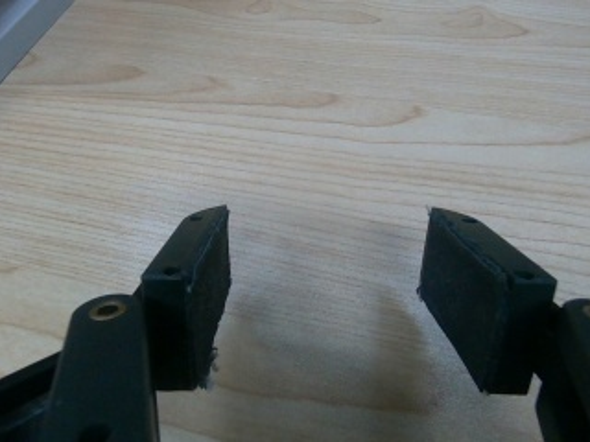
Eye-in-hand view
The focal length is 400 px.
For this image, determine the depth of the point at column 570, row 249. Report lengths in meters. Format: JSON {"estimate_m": 0.127}
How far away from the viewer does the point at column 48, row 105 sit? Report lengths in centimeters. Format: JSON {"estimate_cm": 15.8}
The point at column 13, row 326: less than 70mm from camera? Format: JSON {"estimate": false}
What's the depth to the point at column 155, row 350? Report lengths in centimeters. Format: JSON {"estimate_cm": 7.0}
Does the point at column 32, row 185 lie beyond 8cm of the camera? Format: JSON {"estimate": true}
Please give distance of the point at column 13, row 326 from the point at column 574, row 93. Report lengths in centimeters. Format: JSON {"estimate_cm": 21.7}
